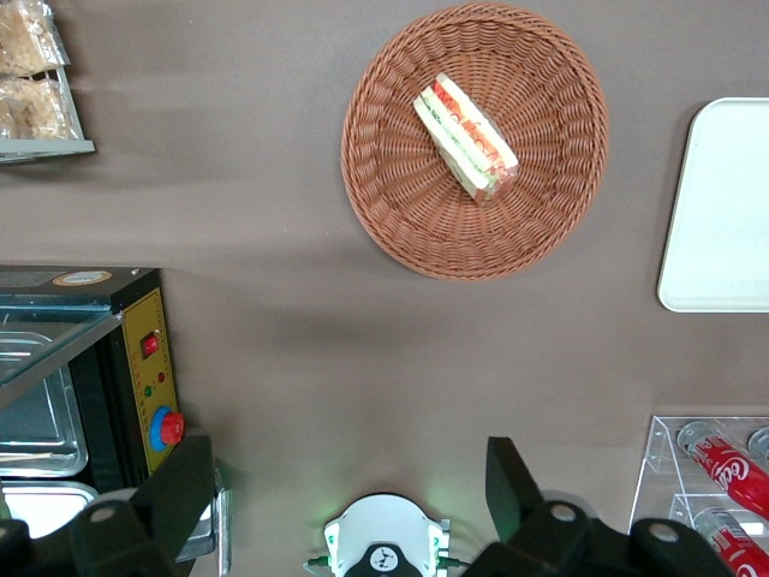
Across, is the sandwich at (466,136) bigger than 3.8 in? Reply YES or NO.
NO
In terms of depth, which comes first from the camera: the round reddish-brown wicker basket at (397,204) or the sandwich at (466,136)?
It's the sandwich.
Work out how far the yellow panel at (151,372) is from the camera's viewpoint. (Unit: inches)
Approximately 23.2 in.
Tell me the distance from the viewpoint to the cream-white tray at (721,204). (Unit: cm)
Depth: 58.3 cm.
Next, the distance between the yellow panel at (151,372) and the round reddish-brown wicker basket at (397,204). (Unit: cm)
Around 37.5 cm, point to point.
